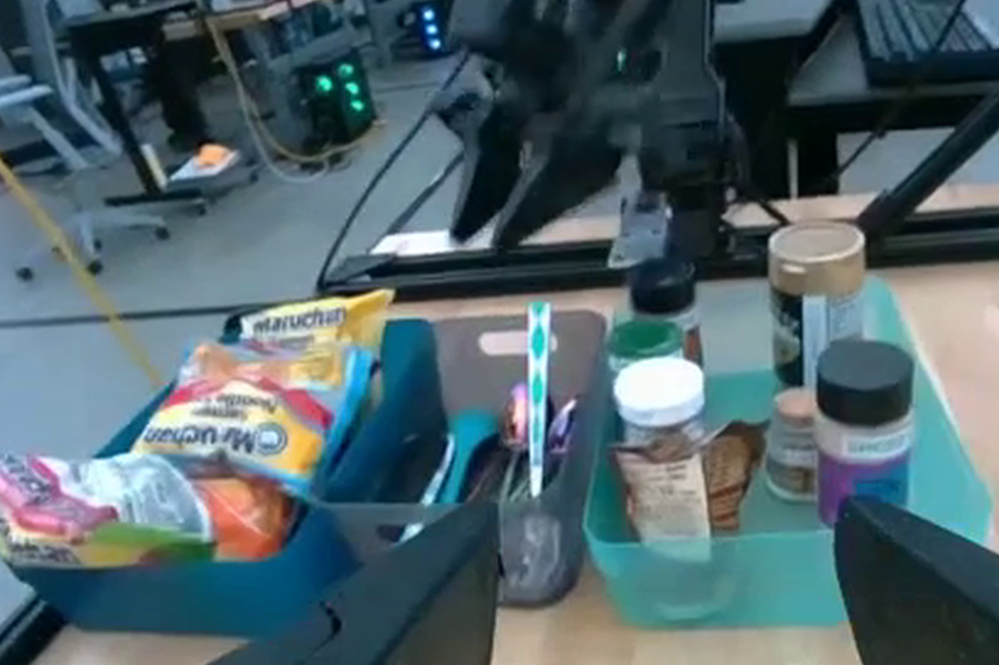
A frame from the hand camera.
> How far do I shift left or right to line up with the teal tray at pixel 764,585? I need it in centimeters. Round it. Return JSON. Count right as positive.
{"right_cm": 7}
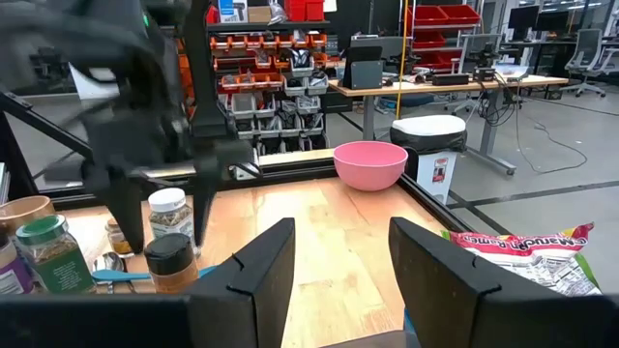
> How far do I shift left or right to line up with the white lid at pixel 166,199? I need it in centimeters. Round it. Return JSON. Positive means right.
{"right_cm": -20}
